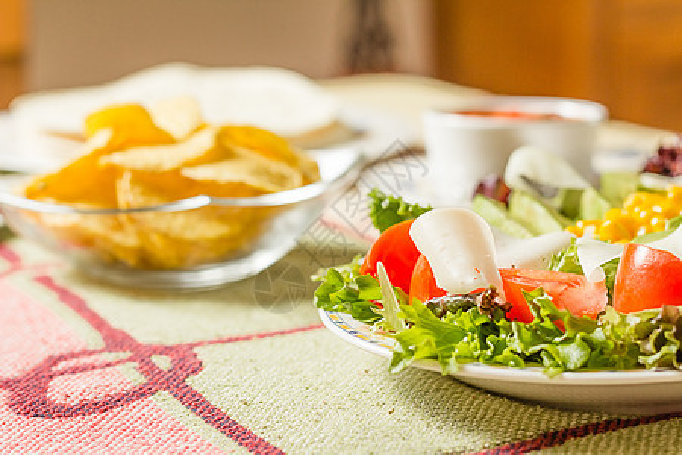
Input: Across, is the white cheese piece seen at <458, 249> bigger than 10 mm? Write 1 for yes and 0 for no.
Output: 1
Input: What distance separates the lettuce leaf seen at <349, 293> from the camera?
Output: I'd say 567 mm.
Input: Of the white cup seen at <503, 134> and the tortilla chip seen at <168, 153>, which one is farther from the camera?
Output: The white cup is farther.
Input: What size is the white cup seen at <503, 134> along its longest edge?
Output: Somewhere around 118 mm.
